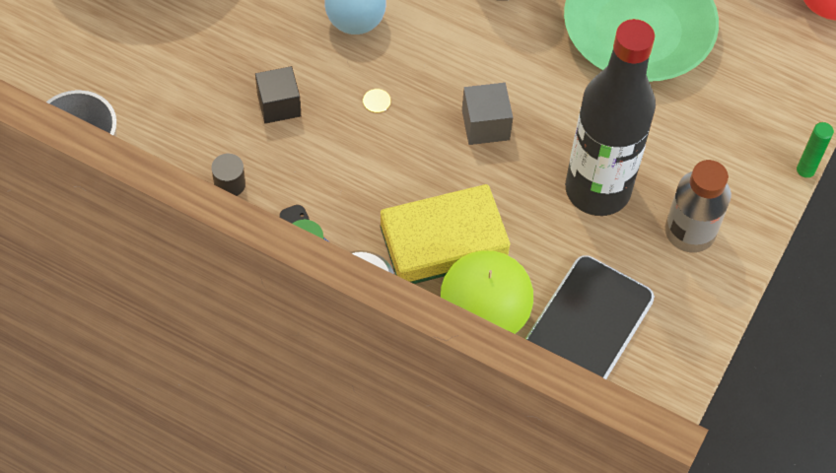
1. i need the depth for the block near (278, 95)
Report lengths in cm. Roughly is fine. Answer in JSON.
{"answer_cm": 146}
2. What is the distance between the camera and the cylinder near (814, 150)? Report lengths in cm. Roughly is fine. Answer in JSON.
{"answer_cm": 143}
3. What's the range from the camera to the cap near (229, 173)? Report lengths in cm. Roughly is fine. Answer in JSON.
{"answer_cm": 142}
4. Measure the straight-line distance from the block near (278, 95) to the cap near (229, 173). Report lengths in cm. Roughly is fine. Answer in JSON.
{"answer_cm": 9}
